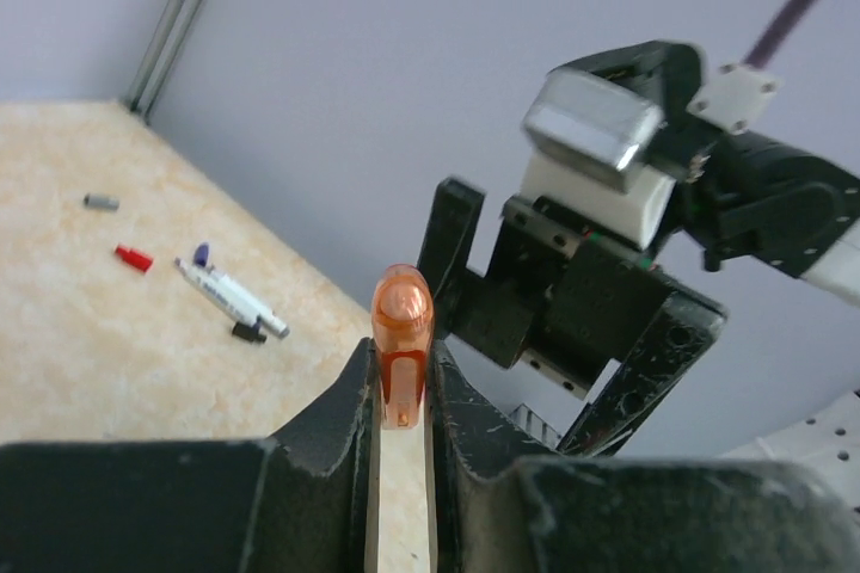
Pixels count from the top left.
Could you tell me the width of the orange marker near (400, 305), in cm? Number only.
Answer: 1.3
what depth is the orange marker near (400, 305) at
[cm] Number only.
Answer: 11.9
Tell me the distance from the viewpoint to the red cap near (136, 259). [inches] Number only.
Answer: 19.3
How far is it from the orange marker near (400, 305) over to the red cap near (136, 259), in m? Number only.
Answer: 0.452
